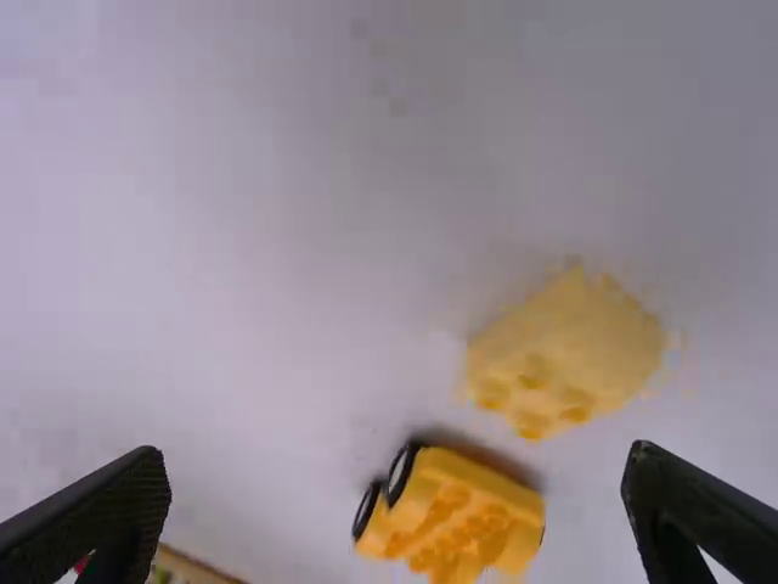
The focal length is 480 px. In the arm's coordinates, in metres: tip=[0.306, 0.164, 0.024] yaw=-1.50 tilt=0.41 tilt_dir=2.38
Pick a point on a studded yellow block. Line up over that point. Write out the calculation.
Studded yellow block: pixel (565, 353)
Spot straight below the gripper: (456, 287)
Error right in the picture ~ 0.031 m
Error up in the picture ~ -0.002 m
Picture right, in the arm's axes = (cos(yaw), sin(yaw)) = (cos(-1.50), sin(-1.50)) = (0.071, -0.997)
Picture up, in the arm's axes = (-sin(yaw), cos(yaw)) = (0.997, 0.071)
Move = error right * picture right + error up * picture up = 0.031 * (0.071, -0.997) + (-0.002) * (0.997, 0.071) = (0.000, -0.031) m
New position = tip + move = (0.306, 0.164) + (0.000, -0.031) = (0.306, 0.133) m
Distance to move = sqrt(0.000**2 + (-0.031)**2) = 0.031 m
Lined up already (within 0.02 m)? 0.031 >= 0.02, so no
